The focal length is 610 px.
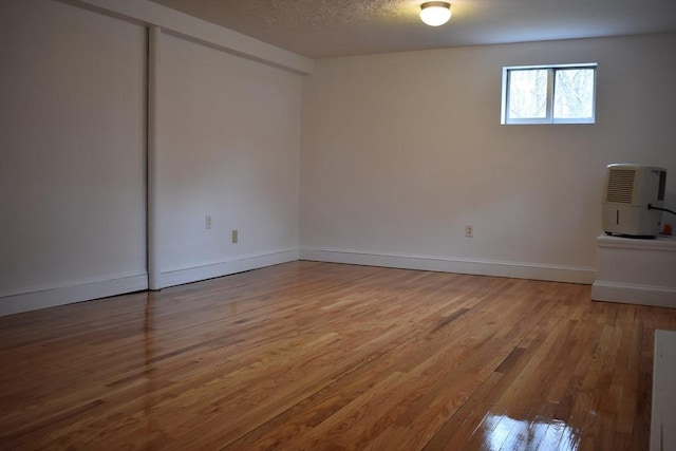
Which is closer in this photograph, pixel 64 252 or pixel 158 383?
pixel 158 383

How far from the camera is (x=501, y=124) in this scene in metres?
5.61

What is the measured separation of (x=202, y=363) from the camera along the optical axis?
2.80 metres

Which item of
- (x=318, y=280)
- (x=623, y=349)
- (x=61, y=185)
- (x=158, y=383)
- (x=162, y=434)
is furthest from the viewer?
(x=318, y=280)

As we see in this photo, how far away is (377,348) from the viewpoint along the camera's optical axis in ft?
10.3

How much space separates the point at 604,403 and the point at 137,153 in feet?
11.4

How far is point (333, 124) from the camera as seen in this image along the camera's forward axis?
6.34 m

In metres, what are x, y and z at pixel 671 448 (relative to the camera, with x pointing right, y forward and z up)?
(0.59, 1.08, -0.39)

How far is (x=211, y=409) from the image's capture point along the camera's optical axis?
7.39 feet

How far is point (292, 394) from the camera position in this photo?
2.43m

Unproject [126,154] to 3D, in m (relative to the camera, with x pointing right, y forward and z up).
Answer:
(-1.52, 4.35, 0.51)

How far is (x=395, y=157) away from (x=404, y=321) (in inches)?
105

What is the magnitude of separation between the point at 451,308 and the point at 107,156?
2596mm

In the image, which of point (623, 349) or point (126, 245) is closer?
point (623, 349)

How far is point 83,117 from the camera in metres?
4.02

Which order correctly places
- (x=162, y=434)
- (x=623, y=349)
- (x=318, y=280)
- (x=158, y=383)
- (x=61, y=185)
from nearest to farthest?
(x=162, y=434), (x=158, y=383), (x=623, y=349), (x=61, y=185), (x=318, y=280)

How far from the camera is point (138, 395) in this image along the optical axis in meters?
2.37

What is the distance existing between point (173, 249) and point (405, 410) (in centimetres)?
304

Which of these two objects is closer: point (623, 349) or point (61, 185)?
point (623, 349)

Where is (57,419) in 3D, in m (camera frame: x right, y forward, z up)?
(-0.98, 2.12, -0.68)

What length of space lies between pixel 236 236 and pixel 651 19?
3793 mm

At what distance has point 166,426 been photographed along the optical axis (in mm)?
2084

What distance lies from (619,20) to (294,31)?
2.56m
